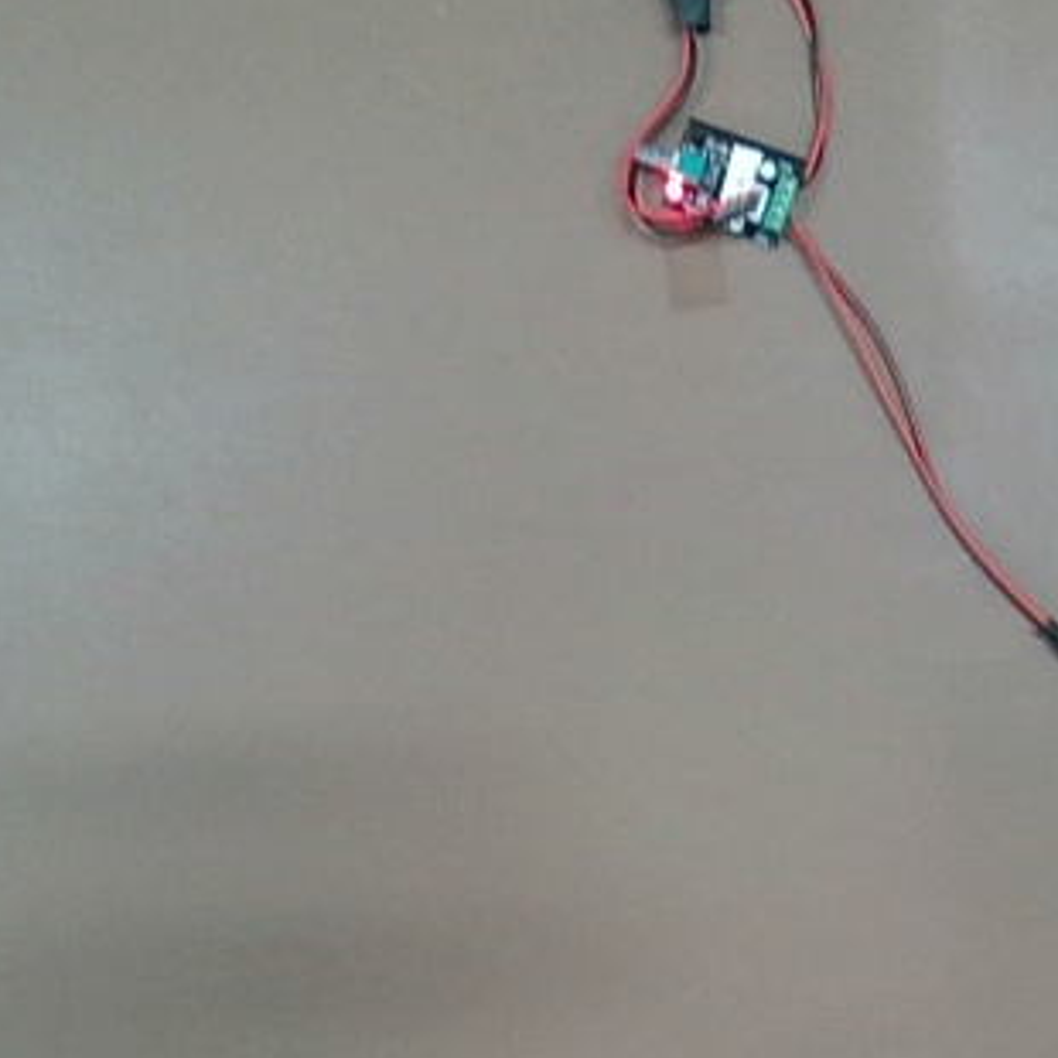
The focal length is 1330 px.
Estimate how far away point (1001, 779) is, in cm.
55.5
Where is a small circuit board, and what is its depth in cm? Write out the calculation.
Position in the image: (725, 175)
Endpoints: (672, 161), (793, 206)
Size in pixels = √((793 - 672)² + (206 - 161)²) = 129 px
Real size ≈ 5.0 cm
Depth = focal length × real size / size in pixels = 1330 × 5.0 / 129 = 51.6 cm
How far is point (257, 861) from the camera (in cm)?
56.8
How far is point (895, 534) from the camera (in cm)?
54.1
